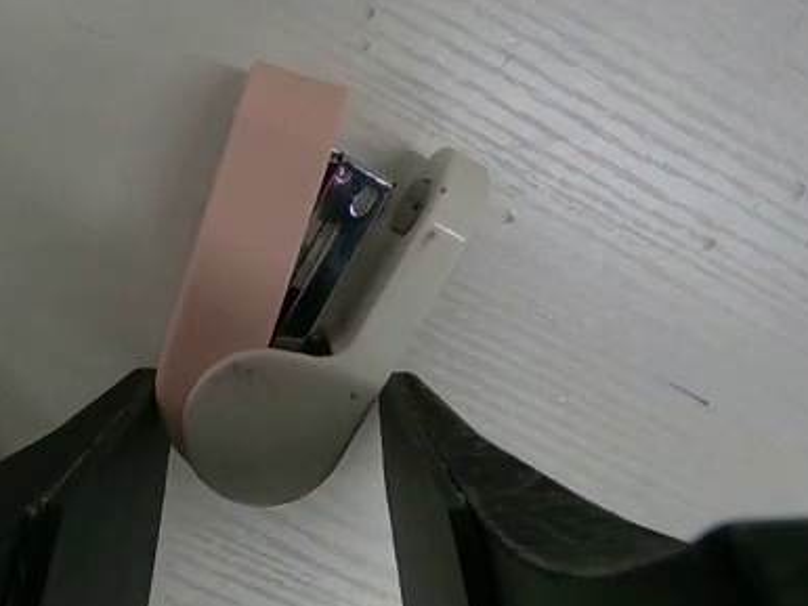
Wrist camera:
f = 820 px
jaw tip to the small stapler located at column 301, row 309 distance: 19 mm
